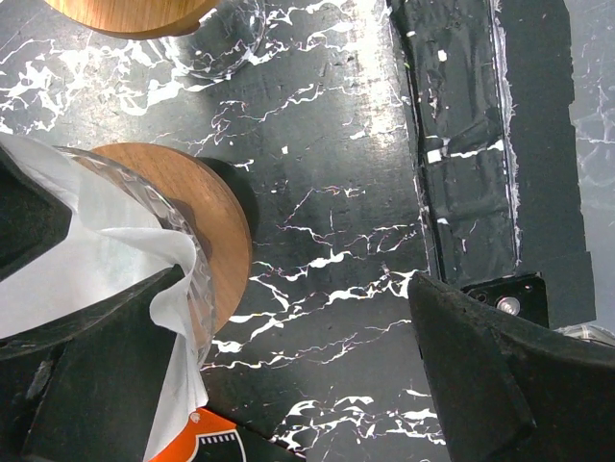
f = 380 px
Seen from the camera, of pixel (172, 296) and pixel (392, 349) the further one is pixel (392, 349).
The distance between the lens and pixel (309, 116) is 295 mm.
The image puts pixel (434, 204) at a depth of 311 mm.
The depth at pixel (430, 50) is 286 mm.
